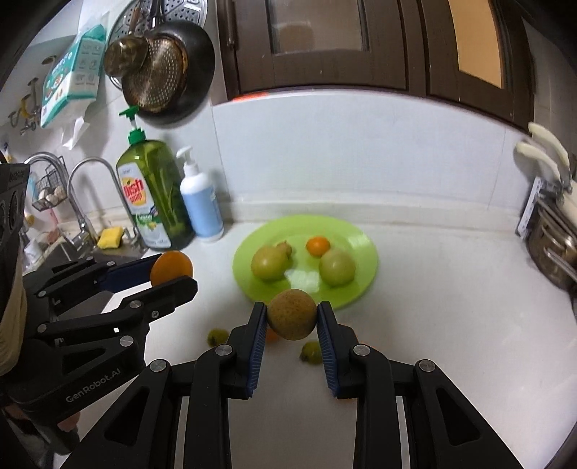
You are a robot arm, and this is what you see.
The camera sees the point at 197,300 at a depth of 12.0 in.
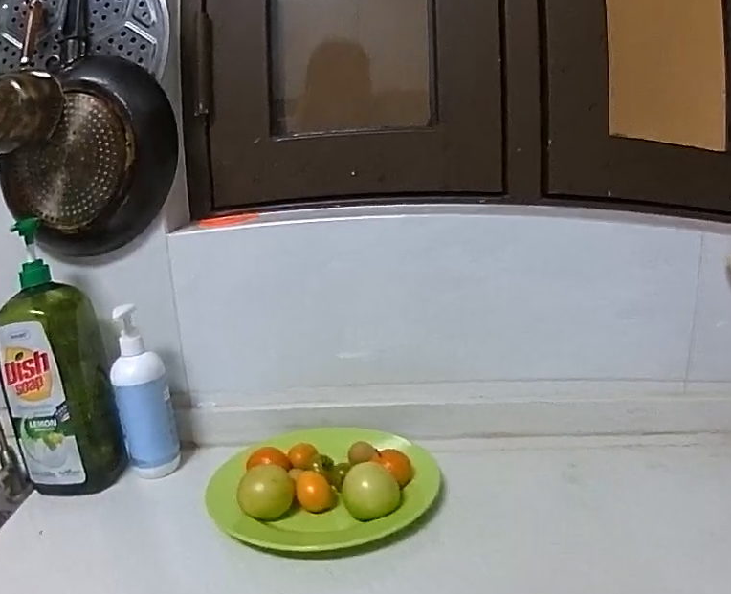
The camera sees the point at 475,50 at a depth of 25.0 in.
